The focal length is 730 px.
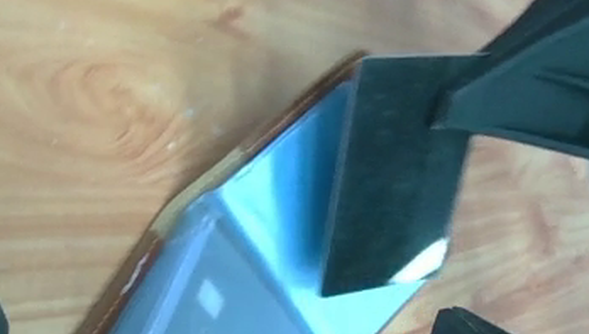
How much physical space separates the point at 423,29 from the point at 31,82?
0.900 feet

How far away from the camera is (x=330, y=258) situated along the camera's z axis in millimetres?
251

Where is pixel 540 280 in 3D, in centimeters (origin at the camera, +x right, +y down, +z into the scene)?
(17.5, 8.2, 53.5)

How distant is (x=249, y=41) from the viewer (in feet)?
0.948

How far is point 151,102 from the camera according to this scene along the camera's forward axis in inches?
9.43

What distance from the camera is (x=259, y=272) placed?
0.246 metres

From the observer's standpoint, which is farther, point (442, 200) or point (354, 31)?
point (354, 31)

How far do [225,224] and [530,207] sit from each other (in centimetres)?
35.6

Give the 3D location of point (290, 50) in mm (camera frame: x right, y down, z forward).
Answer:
(-3, -48, 313)

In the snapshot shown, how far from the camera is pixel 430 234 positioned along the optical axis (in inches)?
10.48

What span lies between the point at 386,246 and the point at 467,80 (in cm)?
6.2

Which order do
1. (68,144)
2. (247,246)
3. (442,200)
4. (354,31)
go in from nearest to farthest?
(68,144) → (247,246) → (442,200) → (354,31)

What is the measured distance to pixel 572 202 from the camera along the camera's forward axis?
63.1 centimetres

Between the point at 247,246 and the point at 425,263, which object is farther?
the point at 425,263

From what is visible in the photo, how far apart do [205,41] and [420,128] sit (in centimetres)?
8.3

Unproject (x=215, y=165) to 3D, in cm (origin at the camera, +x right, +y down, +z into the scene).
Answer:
(-2.8, 0.0, 25.5)

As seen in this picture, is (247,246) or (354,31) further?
(354,31)

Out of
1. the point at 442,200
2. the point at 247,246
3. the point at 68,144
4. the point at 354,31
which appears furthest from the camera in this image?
the point at 354,31

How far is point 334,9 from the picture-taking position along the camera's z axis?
34.7 centimetres

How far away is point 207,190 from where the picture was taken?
0.237m

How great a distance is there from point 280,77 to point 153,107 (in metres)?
0.077

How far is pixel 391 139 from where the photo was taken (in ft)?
0.795

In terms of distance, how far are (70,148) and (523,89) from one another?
0.488 ft
